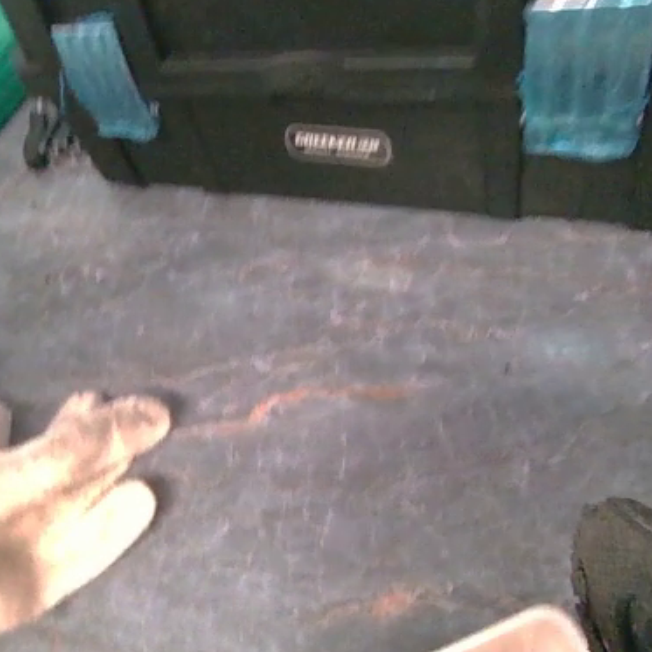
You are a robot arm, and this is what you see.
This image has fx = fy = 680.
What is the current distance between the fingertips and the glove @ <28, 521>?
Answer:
approximately 260 mm
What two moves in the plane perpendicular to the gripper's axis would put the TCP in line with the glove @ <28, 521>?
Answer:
100 mm left / 166 mm down
